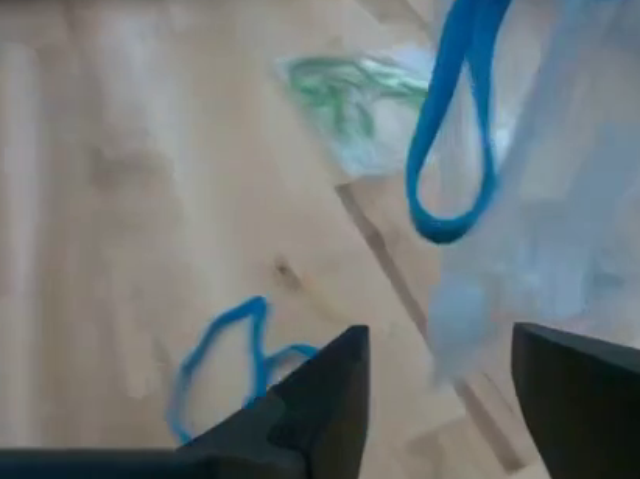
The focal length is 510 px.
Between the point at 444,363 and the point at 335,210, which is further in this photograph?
the point at 335,210

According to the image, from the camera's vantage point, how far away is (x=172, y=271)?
27.7cm

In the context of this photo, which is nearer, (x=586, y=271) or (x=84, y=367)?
(x=84, y=367)

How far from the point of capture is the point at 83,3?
487 millimetres

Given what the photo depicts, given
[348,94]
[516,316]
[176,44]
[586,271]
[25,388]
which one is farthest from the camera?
[176,44]

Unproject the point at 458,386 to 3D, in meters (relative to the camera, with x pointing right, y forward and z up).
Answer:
(0.066, 0.229, -0.070)

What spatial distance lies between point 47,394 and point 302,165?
7.43 inches

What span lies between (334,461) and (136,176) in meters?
0.286

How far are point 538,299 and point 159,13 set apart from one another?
0.413 metres

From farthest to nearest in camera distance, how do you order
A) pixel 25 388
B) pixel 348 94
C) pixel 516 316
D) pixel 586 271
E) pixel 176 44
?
pixel 176 44 → pixel 348 94 → pixel 586 271 → pixel 516 316 → pixel 25 388

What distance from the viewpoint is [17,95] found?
0.384 m

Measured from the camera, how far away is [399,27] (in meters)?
0.485

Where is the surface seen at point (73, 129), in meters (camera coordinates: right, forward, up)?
(-0.159, 0.359, 0.072)

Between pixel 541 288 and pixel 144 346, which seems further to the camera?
pixel 541 288

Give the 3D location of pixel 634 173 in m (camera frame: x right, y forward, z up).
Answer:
(0.229, 0.339, 0.049)

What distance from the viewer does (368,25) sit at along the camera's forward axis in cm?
48.4

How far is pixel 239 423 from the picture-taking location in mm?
67

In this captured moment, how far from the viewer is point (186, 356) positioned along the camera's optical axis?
24.2 centimetres

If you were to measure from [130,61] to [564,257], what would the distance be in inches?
13.97

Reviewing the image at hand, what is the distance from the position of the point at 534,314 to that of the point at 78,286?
235 mm

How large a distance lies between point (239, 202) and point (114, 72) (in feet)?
0.582

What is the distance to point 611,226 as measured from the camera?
0.303 meters

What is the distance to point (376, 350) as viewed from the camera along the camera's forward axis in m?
0.243
